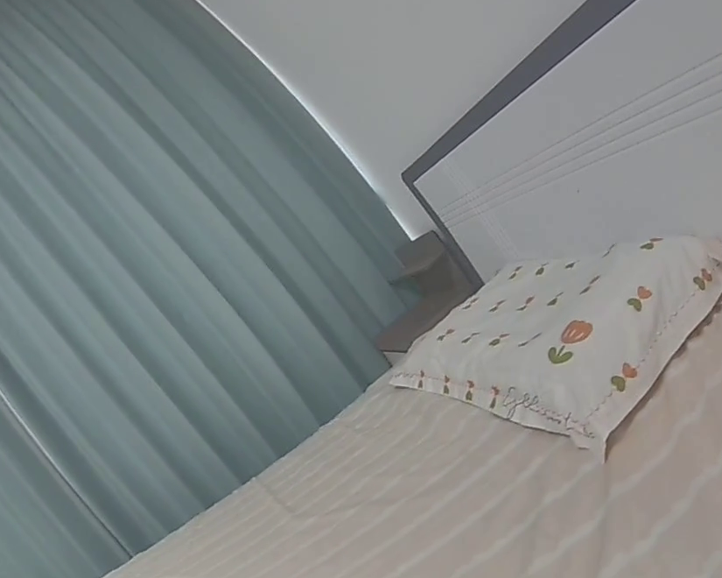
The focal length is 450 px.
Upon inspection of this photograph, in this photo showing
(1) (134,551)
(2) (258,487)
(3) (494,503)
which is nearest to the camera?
(3) (494,503)

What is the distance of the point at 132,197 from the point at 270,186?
51.9 cm

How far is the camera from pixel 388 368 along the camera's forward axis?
176.8 cm

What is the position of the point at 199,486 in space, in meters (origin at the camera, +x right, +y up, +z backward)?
(-0.580, -0.741, -1.527)

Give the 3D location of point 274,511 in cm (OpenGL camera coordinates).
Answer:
(-17.8, -51.7, -97.5)

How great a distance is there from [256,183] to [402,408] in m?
1.02

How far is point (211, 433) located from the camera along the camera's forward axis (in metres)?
1.56

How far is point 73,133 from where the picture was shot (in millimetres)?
1520

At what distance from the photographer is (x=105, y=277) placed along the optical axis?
1507 mm

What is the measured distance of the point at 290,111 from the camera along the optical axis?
5.668 feet

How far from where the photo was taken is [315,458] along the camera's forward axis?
3.758 feet

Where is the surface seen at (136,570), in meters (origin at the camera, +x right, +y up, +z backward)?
(-0.626, -0.846, -1.069)

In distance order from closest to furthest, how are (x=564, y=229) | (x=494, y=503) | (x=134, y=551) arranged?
(x=494, y=503) → (x=564, y=229) → (x=134, y=551)

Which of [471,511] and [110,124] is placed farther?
[110,124]

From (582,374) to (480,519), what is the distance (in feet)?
0.77

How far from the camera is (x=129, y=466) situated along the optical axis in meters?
1.46

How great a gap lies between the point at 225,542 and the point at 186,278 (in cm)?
97.5

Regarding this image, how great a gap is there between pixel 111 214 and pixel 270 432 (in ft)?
3.37

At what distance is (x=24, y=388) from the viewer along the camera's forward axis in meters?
1.38

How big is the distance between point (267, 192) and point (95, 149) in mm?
682

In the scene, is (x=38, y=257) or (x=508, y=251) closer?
(x=508, y=251)

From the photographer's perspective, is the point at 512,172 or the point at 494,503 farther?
the point at 512,172

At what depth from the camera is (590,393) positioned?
23.49 inches
